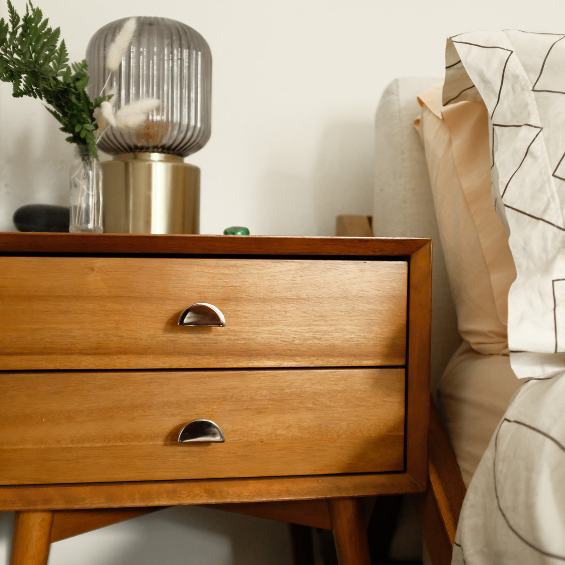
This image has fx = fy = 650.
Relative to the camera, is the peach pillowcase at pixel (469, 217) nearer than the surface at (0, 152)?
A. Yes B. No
A. Yes
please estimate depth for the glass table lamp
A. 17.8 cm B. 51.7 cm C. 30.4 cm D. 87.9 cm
D. 87.9 cm
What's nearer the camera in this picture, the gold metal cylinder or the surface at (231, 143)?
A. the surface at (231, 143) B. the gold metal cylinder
B. the gold metal cylinder
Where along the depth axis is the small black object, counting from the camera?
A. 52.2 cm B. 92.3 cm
B. 92.3 cm
